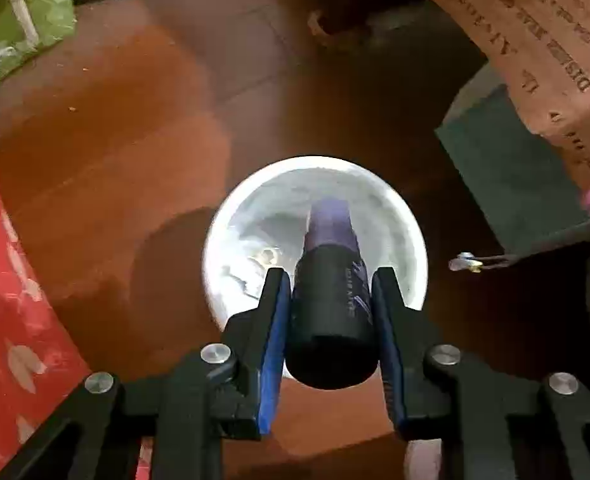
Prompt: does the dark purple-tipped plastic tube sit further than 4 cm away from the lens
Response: Yes.

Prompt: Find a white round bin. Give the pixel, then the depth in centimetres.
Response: (408, 231), 33.1 cm

